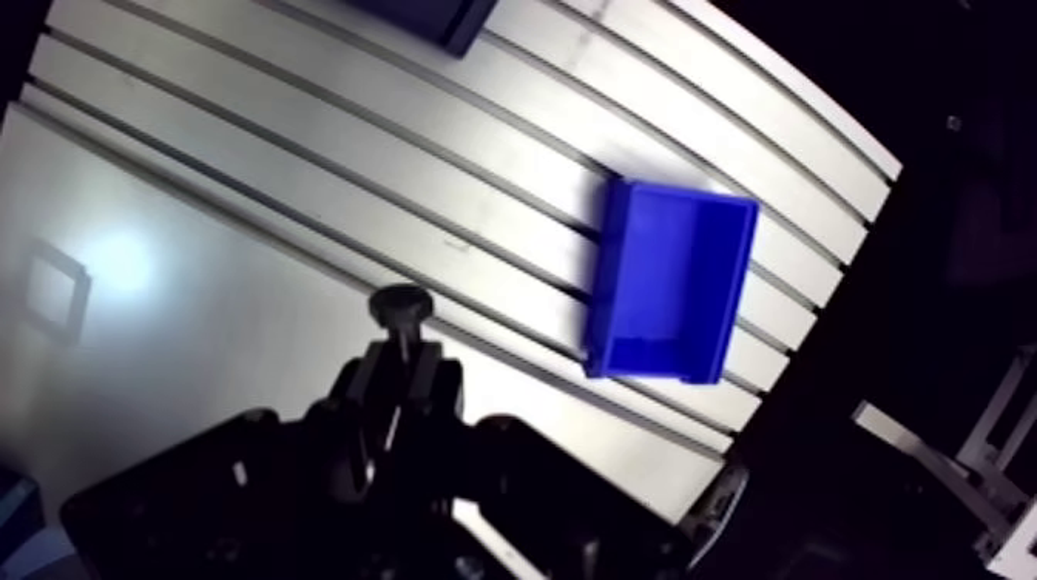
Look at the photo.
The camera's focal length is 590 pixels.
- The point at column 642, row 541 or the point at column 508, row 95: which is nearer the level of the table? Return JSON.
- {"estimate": "point at column 508, row 95"}
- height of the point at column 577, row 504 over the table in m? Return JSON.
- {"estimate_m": 0.38}
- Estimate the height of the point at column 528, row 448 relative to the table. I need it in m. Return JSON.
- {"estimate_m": 0.36}
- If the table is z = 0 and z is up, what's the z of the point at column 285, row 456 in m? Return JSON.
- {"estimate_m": 0.37}
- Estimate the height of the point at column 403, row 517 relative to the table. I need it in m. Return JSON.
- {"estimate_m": 0.39}
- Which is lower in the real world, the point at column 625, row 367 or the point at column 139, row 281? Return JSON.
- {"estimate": "point at column 139, row 281"}
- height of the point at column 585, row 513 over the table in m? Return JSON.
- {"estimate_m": 0.39}
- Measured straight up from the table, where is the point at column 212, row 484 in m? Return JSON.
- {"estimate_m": 0.37}
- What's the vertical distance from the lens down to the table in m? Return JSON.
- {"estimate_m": 0.47}
